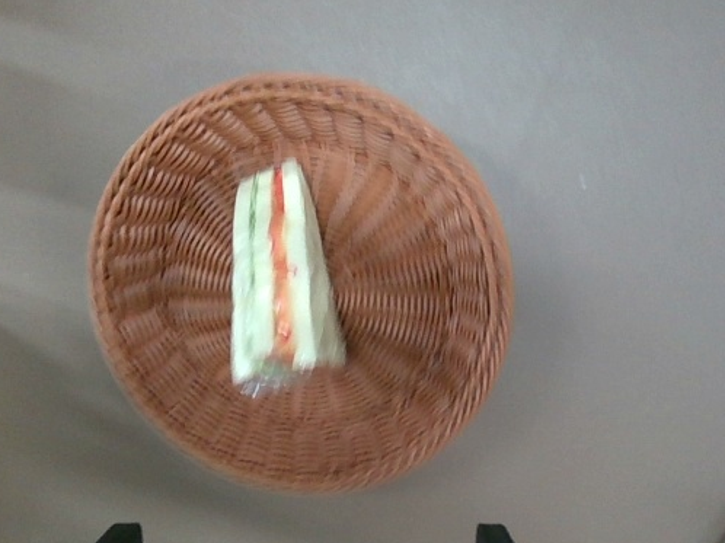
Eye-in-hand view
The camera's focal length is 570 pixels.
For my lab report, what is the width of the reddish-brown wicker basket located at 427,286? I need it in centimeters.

It measures about 28.8 centimeters.

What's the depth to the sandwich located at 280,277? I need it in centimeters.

The sandwich located at 280,277 sits about 34.0 centimeters away.

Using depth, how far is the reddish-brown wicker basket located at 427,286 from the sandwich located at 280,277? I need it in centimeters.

They're about 12.4 centimeters apart.

